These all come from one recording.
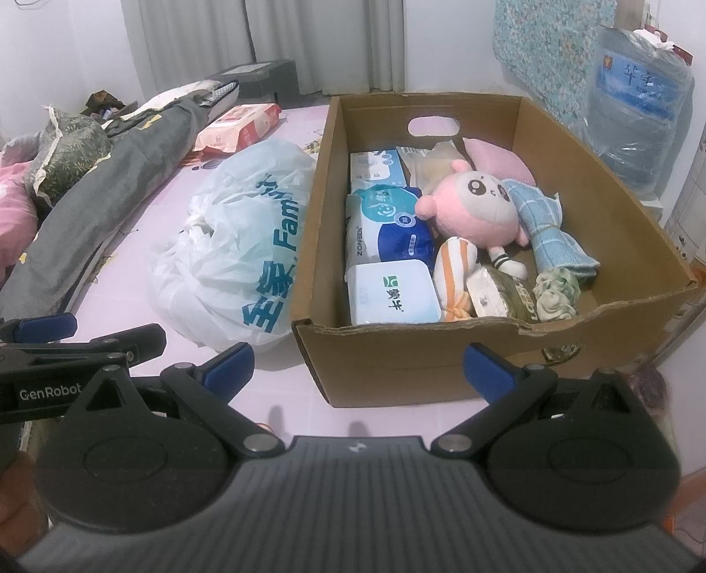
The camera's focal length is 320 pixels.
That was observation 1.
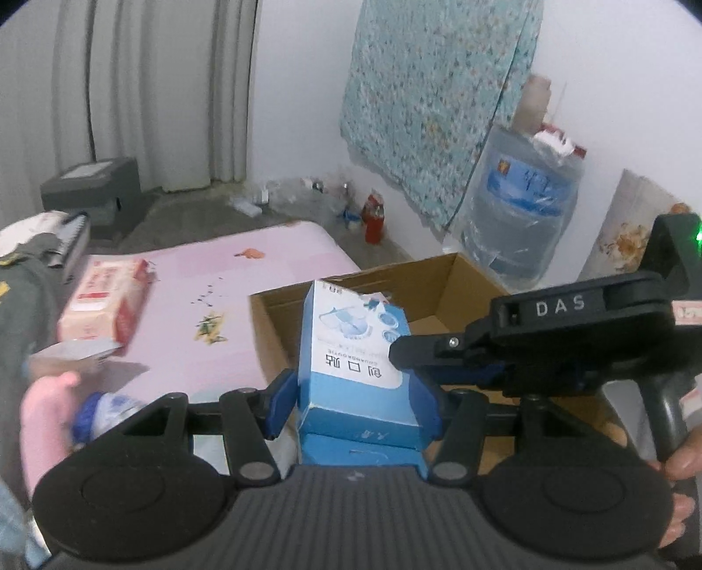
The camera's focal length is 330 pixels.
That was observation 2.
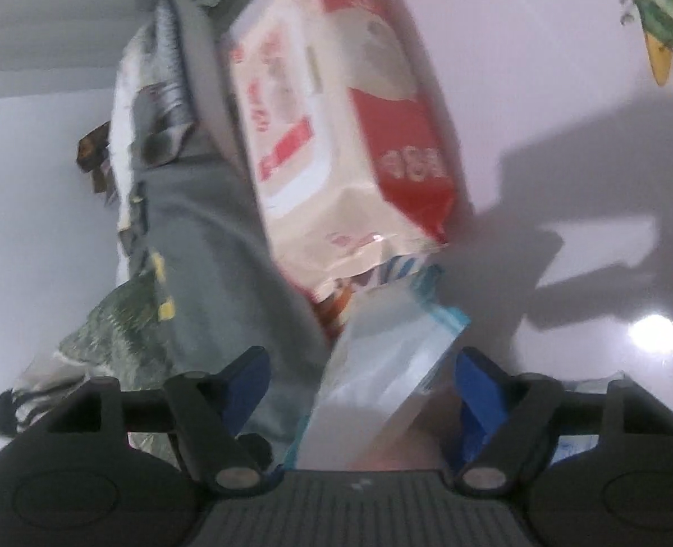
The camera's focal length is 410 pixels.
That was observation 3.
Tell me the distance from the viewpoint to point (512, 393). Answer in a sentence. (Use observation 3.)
Looking through the camera, point (512, 393) is about 0.089 metres away.

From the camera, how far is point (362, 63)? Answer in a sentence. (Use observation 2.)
Point (362, 63) appears at a camera distance of 1.472 metres.

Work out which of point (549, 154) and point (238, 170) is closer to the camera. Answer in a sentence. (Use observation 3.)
Of point (549, 154) and point (238, 170), the one in front from the camera's view is point (549, 154).

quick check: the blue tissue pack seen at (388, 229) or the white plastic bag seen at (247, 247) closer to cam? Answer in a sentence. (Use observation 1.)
Of the blue tissue pack seen at (388, 229) and the white plastic bag seen at (247, 247), the one in front from the camera's view is the white plastic bag.

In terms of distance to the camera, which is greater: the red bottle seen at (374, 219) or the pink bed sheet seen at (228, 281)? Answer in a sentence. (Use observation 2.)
When the red bottle seen at (374, 219) and the pink bed sheet seen at (228, 281) are compared by camera distance, the farther is the red bottle.

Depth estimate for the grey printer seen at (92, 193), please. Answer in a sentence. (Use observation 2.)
The distance from the camera to the grey printer seen at (92, 193) is 1.221 metres.

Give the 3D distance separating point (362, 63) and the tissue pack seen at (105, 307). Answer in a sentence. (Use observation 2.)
distance from point (362, 63) to the tissue pack seen at (105, 307) is roughly 1.757 metres

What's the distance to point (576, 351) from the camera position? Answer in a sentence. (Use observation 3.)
The distance between the lens and point (576, 351) is 0.158 metres.

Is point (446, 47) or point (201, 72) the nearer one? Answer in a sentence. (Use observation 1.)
Of point (446, 47) and point (201, 72), the lower depth value goes to point (446, 47).

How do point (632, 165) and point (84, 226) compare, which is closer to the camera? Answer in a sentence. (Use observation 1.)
Depth-wise, of point (632, 165) and point (84, 226), the nearer is point (84, 226).

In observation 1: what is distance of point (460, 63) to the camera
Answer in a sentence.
Point (460, 63) appears at a camera distance of 1.765 metres.

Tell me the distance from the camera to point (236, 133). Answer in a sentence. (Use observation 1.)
By my estimate, point (236, 133) is 0.540 metres from the camera.

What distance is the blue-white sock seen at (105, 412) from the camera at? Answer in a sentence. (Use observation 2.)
Along the camera's viewing axis, the blue-white sock seen at (105, 412) is 0.252 metres out.

